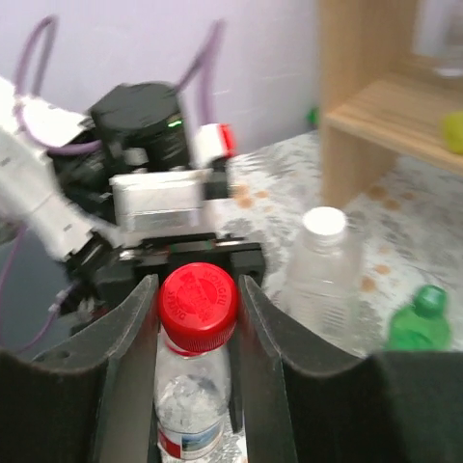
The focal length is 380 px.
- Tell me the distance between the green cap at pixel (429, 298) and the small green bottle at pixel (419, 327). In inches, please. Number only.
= 1.6
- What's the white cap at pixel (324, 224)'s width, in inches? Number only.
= 1.6
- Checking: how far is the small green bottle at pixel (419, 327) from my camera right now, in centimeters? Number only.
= 38.9
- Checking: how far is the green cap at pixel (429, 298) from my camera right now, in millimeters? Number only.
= 368
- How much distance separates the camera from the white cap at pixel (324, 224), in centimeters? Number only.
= 37.8
